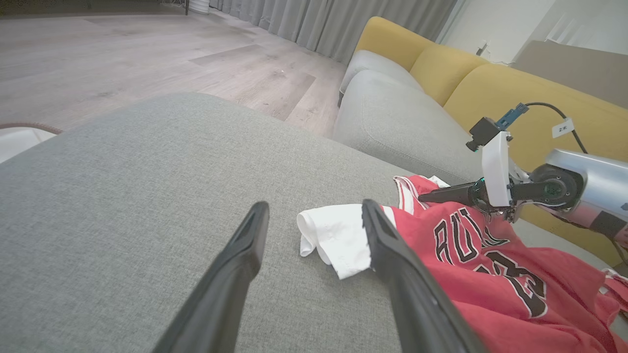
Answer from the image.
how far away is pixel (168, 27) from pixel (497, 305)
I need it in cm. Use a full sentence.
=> The distance of pixel (497, 305) from pixel (168, 27) is about 251.6 cm.
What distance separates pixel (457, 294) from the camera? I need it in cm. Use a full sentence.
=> Relative to the camera, pixel (457, 294) sits at a depth of 22.5 cm.
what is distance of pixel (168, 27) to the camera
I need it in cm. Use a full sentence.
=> Measured from the camera, pixel (168, 27) is 184.1 cm away.
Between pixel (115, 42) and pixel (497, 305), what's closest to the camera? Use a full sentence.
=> For pixel (115, 42) versus pixel (497, 305), closer to the camera is pixel (497, 305).
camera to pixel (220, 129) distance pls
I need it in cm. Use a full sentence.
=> The z-distance from the camera to pixel (220, 129) is 33.8 cm.
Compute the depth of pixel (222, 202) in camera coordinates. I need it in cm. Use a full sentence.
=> Relative to the camera, pixel (222, 202) sits at a depth of 23.4 cm.
